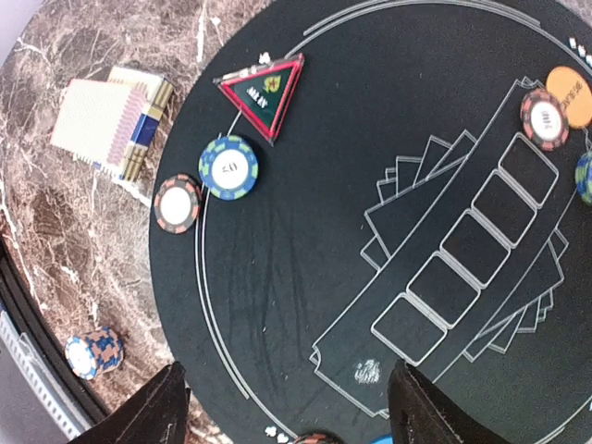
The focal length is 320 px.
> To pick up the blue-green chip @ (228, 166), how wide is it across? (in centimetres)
Approx. 4.2 cm.
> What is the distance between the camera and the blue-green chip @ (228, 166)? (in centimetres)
Approx. 21.1 cm.
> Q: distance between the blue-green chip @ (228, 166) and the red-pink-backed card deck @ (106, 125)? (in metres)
Approx. 0.106 m.
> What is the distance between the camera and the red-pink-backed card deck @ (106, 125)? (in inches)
Approx. 8.2 in.
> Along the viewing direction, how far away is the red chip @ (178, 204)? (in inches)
Approx. 8.8 in.
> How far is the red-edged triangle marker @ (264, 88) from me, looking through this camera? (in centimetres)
Approx. 21.4 cm.
